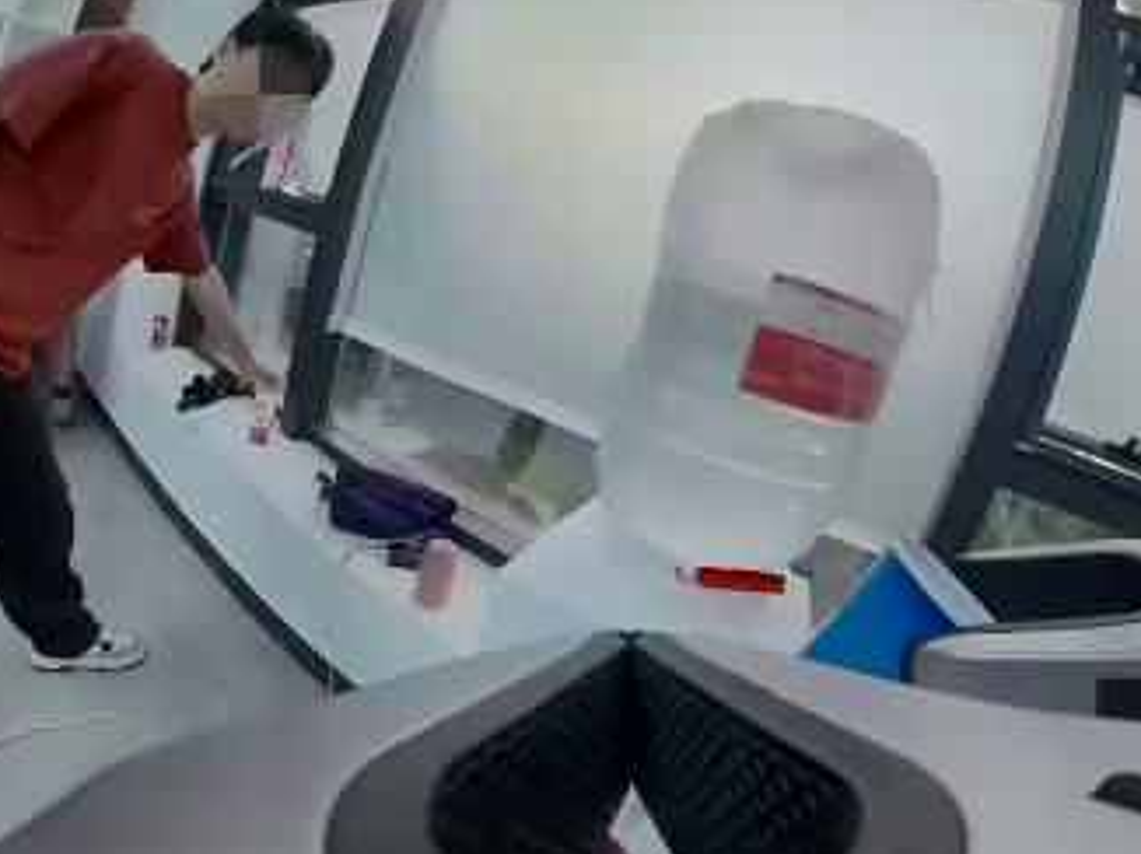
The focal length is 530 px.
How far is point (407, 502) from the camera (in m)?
1.217
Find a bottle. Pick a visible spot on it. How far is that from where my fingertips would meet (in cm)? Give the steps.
Where the fingertips would meet: pixel (678, 612), depth ≈ 11.0 cm
Bottle: pixel (799, 218), depth ≈ 40.3 cm
Forward = object depth − fingertip depth = 40.3 − 11.0 = 29.3 cm
Right of the fingertips ≈ 11.8 cm
Down from the fingertips ≈ -17.4 cm
Straight-line distance = √(forward² + right² + down²) = √(29.3² + 11.8² + (-17.4)²) = 36.1 cm
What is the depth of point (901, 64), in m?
0.932
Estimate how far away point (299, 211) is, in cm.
152.4
